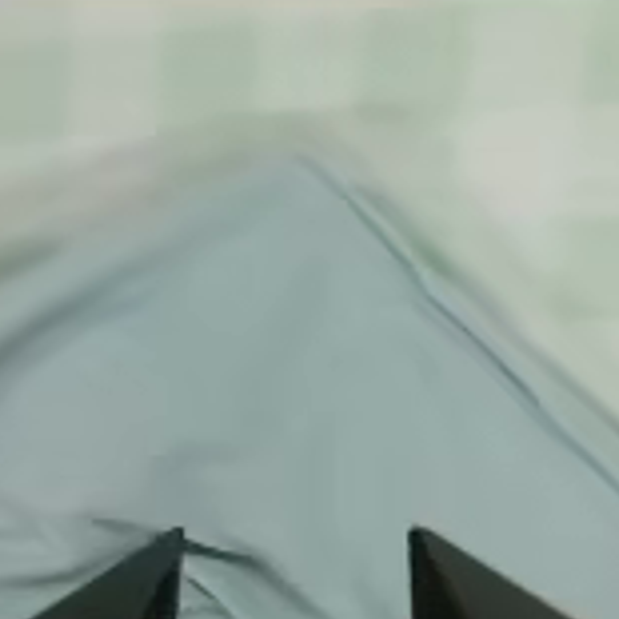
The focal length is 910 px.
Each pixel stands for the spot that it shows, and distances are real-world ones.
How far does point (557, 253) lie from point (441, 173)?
52mm

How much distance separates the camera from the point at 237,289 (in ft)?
1.231

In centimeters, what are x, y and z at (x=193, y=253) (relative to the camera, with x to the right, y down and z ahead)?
(-4.8, -2.3, 37.8)

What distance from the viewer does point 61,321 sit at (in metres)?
0.396

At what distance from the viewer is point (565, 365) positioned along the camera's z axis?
348 millimetres

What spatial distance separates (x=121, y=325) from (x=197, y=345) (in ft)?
0.115

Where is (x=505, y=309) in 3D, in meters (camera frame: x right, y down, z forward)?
(0.074, 0.000, 0.351)

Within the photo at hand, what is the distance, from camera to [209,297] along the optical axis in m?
0.379

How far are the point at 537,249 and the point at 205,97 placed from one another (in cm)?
14.2

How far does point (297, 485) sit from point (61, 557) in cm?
11.8

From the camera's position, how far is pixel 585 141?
33.7cm

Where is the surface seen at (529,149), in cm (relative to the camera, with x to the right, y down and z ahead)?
(8.0, -5.8, 34.2)

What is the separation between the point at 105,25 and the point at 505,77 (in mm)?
159

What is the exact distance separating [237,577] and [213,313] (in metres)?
0.115

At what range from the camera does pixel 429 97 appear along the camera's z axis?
0.348 metres

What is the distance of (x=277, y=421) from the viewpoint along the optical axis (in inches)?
14.88

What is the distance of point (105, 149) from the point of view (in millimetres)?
382

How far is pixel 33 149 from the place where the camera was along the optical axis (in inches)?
15.35
